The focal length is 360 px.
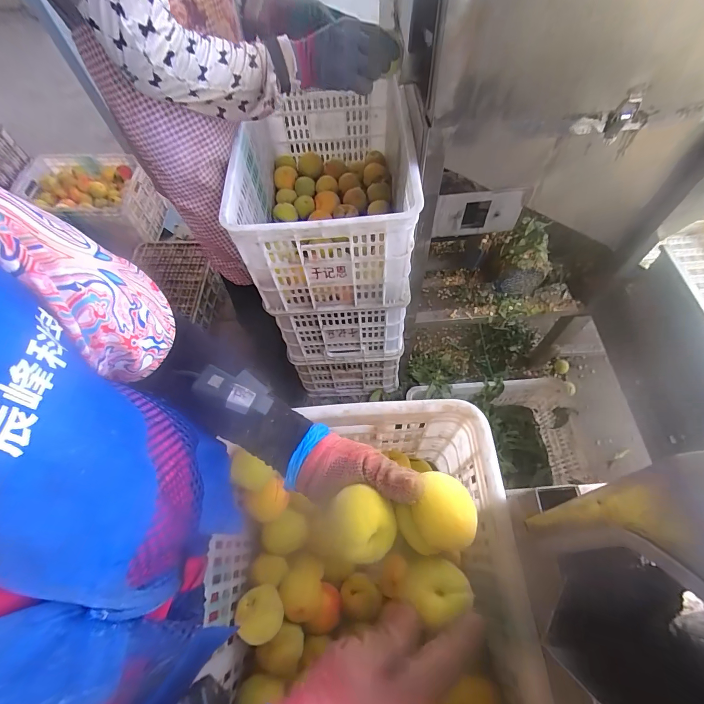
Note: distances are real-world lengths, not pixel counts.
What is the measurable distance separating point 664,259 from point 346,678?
1267mm

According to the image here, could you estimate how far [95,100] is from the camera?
1.505 m

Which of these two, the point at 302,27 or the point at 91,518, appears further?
the point at 302,27

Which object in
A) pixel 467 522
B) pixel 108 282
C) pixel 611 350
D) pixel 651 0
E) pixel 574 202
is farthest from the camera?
pixel 611 350

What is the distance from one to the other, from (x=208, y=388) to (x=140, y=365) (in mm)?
59

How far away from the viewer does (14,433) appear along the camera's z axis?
16.3cm

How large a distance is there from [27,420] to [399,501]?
0.253 m

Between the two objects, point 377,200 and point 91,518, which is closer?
point 91,518

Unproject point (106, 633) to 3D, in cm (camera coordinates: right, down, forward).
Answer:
(-12.6, 14.5, 18.8)

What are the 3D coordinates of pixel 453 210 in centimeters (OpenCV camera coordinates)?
(21.9, -30.5, 78.3)

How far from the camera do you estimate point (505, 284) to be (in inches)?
42.96

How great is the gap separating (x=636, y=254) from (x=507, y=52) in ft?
2.164

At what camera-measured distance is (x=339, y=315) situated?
0.881 m

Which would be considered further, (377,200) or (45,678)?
(377,200)

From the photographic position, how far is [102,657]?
183mm

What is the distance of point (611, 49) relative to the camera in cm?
64.2

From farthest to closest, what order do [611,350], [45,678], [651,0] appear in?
[611,350] → [651,0] → [45,678]

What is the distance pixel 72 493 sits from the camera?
0.180 m

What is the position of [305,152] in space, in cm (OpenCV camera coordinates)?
(-12.6, -54.6, 99.6)

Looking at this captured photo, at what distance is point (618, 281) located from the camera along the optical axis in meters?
1.100

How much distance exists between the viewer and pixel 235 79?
54.1 cm

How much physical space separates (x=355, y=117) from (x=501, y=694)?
1.150 m

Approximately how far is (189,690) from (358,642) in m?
0.126
